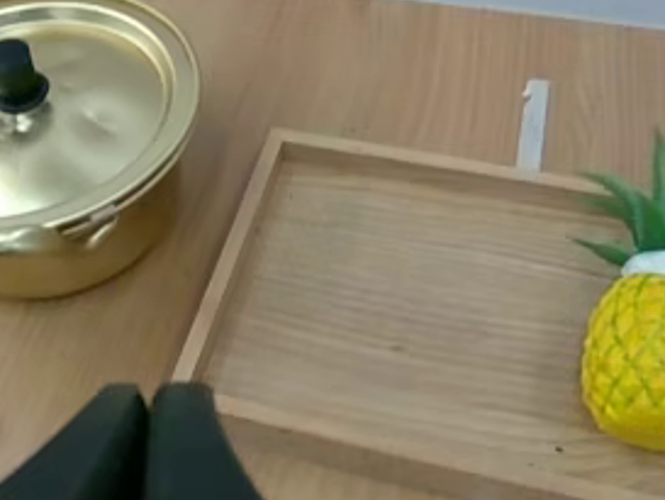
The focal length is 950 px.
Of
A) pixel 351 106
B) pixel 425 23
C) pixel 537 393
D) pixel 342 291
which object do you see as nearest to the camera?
pixel 537 393

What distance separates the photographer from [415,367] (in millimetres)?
411

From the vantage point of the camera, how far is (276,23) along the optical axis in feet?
1.85

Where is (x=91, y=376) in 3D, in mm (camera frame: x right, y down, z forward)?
(-107, 56, 419)

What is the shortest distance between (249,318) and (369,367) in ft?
0.19

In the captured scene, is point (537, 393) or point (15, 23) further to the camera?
point (15, 23)

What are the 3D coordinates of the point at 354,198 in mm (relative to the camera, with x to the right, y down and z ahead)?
(10, -26, 467)

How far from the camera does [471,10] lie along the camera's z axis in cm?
56.6

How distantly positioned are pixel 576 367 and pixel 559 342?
0.01 m

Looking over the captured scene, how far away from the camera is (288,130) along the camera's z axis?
1.563 feet

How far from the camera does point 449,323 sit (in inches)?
16.71

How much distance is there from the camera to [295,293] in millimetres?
435

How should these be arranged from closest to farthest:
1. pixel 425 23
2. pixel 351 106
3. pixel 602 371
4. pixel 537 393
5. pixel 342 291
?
pixel 602 371 < pixel 537 393 < pixel 342 291 < pixel 351 106 < pixel 425 23

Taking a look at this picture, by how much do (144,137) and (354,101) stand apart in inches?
5.89

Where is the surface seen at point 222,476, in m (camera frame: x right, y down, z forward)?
(-0.011, 0.022, 0.093)

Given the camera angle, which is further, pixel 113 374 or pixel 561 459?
pixel 113 374

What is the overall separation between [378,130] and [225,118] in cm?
8.5

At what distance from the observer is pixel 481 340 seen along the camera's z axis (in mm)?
419

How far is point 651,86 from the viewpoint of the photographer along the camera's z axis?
524 mm

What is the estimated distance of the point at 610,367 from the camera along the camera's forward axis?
1.180 ft

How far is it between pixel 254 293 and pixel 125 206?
7.7 cm

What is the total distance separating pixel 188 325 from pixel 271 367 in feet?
0.16

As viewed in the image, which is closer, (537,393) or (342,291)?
(537,393)
